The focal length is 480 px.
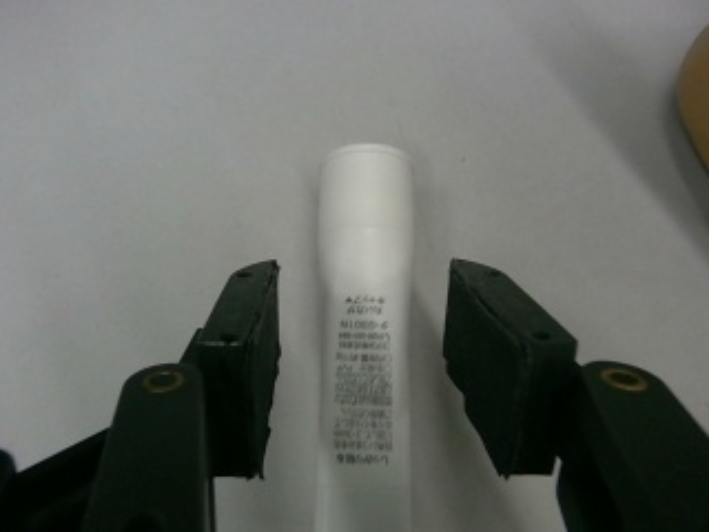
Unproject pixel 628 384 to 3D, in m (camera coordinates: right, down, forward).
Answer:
(0.036, 0.016, 0.065)

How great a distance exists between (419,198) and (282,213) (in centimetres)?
3.9

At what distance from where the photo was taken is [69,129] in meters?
0.145

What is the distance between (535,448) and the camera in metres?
0.069

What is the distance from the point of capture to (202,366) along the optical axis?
0.069 m

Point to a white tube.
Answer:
(368,333)

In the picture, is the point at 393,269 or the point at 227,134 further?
the point at 227,134

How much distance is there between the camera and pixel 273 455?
4.62 inches

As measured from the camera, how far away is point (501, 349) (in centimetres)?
7.3

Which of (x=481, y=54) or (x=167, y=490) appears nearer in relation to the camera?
(x=167, y=490)

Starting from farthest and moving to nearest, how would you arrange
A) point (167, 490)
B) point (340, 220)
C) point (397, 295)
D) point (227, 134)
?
point (227, 134) > point (340, 220) > point (397, 295) > point (167, 490)

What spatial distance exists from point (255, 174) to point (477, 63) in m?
0.077

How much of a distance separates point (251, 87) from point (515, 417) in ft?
0.411

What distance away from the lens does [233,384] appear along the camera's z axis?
2.72 inches

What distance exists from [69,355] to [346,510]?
3.42 inches

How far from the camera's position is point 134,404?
61 mm

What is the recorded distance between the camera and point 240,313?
0.078 m

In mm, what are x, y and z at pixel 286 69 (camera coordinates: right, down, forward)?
(-22, -63, 152)
